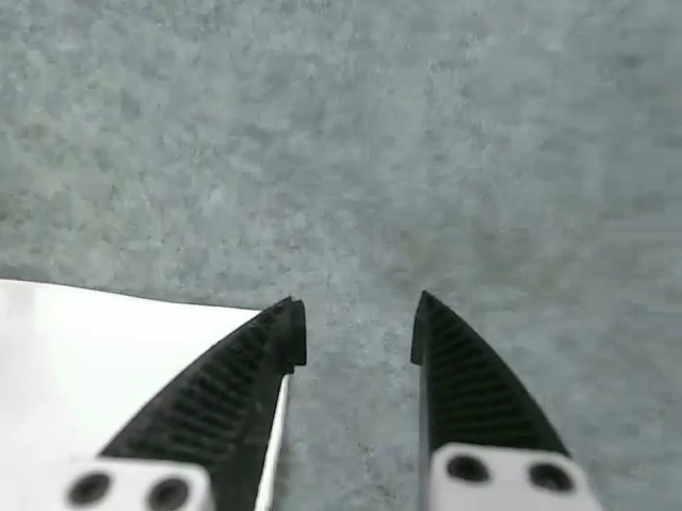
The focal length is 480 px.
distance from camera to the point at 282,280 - 6.7 in
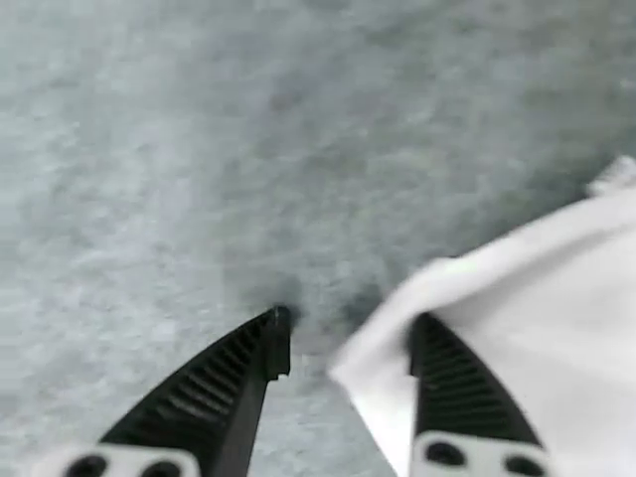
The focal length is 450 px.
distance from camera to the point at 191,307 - 4.4 in
